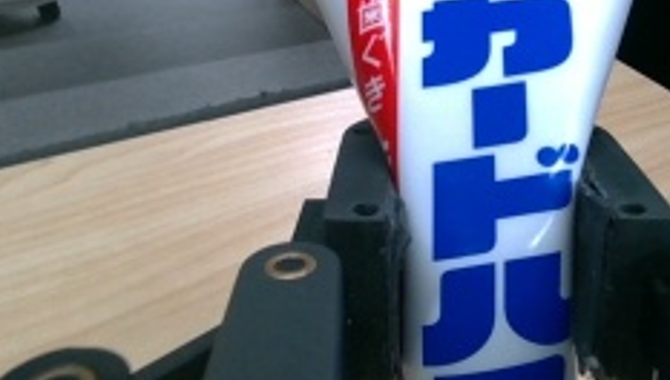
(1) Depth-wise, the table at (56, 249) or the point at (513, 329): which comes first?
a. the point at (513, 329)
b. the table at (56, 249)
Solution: a
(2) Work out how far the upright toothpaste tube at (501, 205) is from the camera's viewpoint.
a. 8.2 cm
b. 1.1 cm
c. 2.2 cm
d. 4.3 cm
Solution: a
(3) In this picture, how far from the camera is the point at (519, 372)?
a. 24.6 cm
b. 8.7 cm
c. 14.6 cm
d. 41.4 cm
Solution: b
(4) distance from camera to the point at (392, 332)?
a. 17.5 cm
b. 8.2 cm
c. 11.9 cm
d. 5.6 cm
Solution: b
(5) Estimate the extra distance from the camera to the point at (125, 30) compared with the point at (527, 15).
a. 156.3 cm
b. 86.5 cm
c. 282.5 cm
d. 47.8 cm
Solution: a
